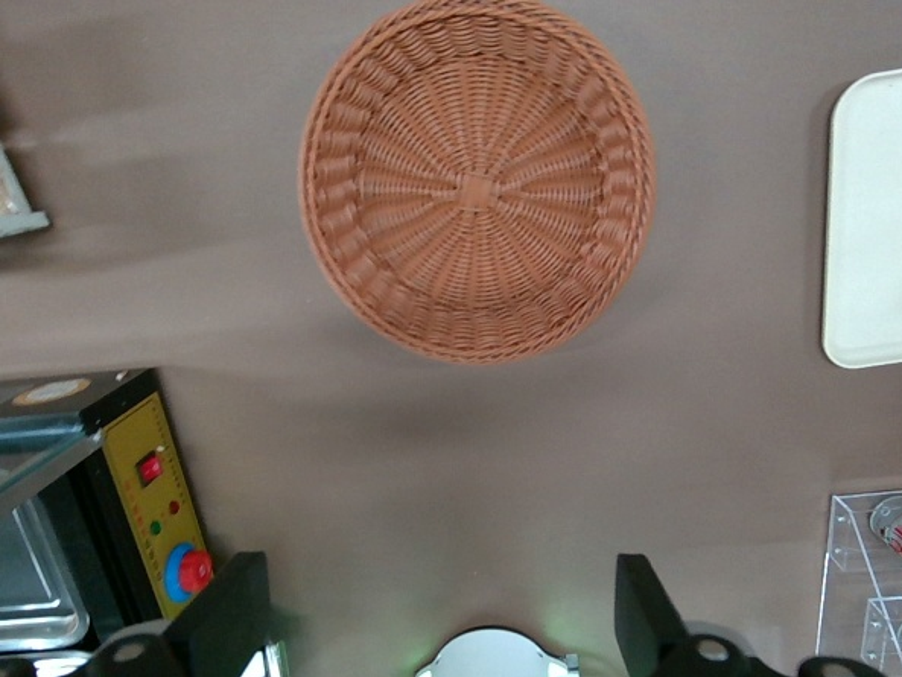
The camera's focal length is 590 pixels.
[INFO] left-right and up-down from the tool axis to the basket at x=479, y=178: 0.5 centimetres to the right and 16.2 centimetres up.
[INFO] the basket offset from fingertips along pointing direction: 38.8 centimetres.
